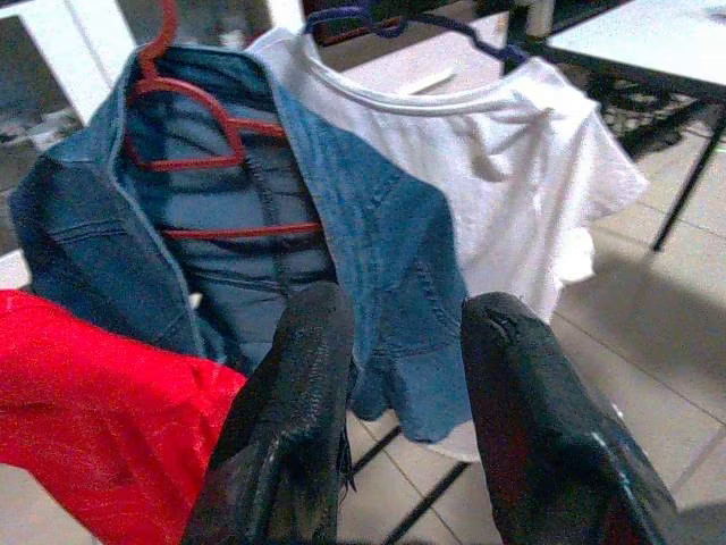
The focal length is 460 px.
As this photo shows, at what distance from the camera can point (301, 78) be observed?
423 millimetres

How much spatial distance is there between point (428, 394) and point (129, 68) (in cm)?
36.1

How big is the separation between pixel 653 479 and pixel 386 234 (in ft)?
0.809

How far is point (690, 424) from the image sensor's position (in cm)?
93.4

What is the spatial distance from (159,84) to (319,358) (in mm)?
261

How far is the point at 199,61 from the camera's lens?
0.272 m

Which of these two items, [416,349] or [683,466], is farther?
[683,466]

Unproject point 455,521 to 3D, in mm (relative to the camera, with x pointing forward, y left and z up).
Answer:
(842, -157, -458)

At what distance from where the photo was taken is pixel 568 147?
14.77 inches

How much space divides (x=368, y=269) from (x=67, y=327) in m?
0.165

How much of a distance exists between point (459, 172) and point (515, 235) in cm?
8.3

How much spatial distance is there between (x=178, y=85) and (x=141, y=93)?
2.4cm

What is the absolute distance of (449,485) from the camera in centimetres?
89.0

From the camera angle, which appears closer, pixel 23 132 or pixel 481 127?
pixel 481 127

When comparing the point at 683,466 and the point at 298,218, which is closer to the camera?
the point at 298,218

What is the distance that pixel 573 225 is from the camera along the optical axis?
1.341ft

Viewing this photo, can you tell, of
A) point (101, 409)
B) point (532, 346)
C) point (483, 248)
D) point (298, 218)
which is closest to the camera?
point (532, 346)

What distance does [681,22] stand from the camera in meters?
0.596

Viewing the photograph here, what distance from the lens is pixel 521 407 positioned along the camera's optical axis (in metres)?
0.066

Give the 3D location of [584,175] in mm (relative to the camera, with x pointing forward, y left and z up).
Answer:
(385, -179, 79)

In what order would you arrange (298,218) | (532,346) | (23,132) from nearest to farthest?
(532,346), (298,218), (23,132)

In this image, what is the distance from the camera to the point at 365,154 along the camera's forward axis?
0.285m

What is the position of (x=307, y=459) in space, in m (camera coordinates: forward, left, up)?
(0.062, 0.008, -0.025)
